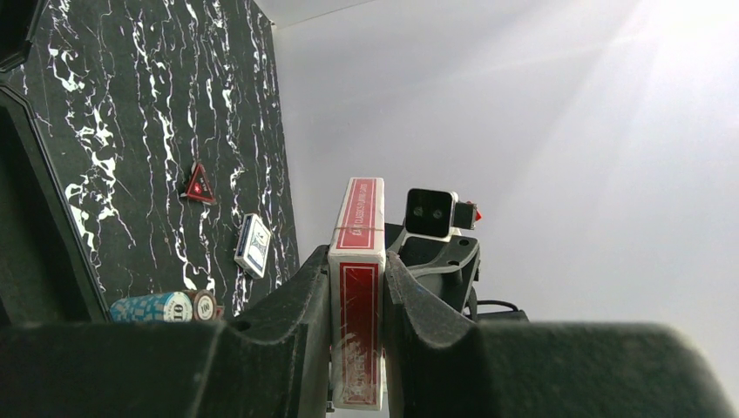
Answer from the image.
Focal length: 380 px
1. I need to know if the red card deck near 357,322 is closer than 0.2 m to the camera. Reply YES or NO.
YES
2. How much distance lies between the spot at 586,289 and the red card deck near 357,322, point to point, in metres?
0.817
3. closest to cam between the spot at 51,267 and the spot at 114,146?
spot at 51,267
